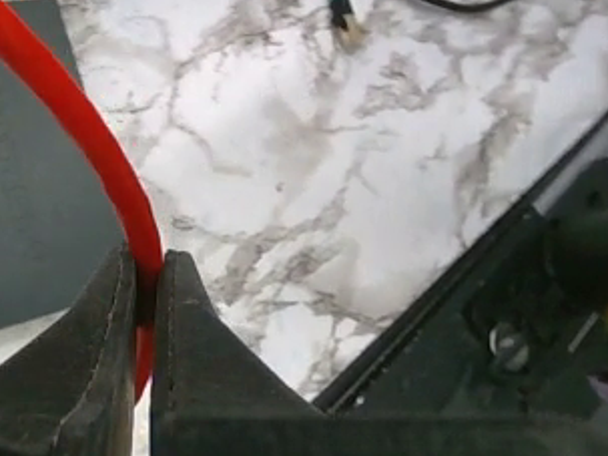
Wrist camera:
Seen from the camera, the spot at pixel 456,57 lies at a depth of 57.7 cm.
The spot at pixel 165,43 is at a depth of 45.1 cm.
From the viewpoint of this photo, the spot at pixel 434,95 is 55.7 cm away.
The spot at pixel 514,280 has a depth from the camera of 54.7 cm.
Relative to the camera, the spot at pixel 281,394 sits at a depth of 8.3 cm.
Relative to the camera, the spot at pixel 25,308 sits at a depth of 35.1 cm.
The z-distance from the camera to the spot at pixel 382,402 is 48.2 cm.
